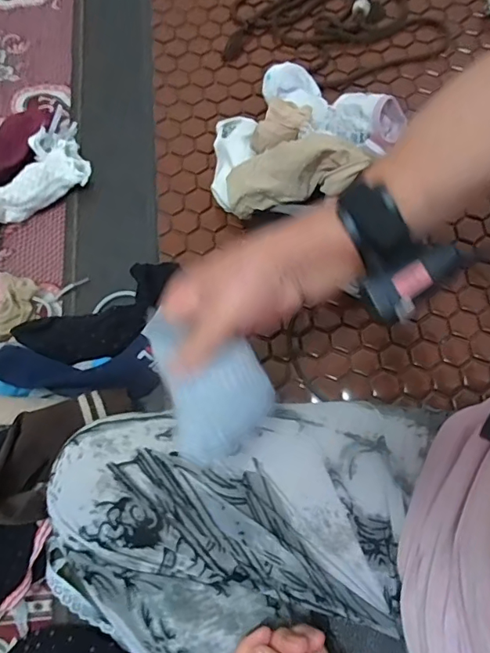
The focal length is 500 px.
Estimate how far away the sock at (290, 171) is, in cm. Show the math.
Edges: (227, 189), (369, 155)
Actual span ≈ 15.6 cm
Span in pixels = √((369 − 227)² + (189 − 155)²) = 146 px
Distance = focal length × actual span ÷ span in pixels = 500 × 15.6 ÷ 146 = 53.4 cm
